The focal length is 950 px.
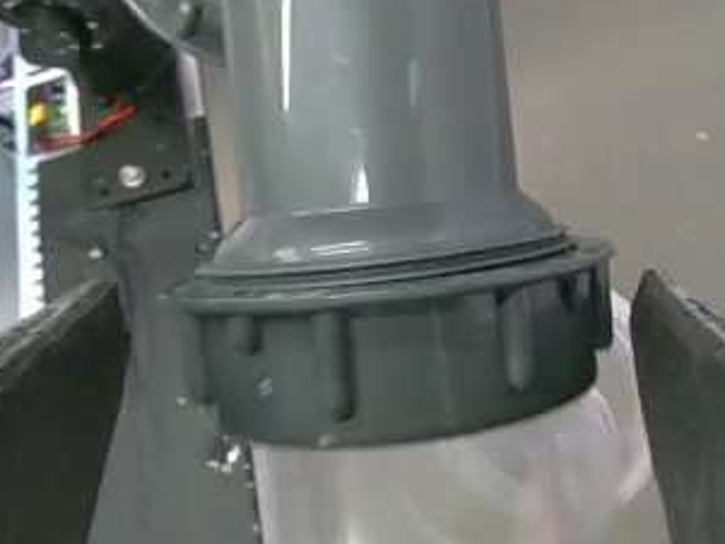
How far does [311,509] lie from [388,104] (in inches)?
2.13

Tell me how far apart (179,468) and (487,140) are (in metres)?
0.45

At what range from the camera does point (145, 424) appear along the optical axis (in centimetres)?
54.7

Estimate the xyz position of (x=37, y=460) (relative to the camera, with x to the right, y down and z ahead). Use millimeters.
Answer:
(-38, 22, 115)

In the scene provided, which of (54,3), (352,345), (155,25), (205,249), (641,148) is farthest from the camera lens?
(205,249)

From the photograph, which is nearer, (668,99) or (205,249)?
(668,99)

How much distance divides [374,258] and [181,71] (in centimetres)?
53.3

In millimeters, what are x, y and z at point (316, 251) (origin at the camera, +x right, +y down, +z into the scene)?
(-5, -3, 116)

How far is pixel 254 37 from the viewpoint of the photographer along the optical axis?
0.13m

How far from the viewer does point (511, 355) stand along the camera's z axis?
0.11m

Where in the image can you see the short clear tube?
(432, 537)

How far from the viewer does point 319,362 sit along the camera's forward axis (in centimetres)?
11.2

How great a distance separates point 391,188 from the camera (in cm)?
12.0

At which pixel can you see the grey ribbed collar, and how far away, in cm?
(391, 335), 11.1 cm

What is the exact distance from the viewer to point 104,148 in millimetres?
602

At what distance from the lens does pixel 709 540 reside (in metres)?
0.12

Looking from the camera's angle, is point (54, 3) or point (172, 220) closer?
point (54, 3)

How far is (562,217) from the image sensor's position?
20.86 inches

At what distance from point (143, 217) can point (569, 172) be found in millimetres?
259
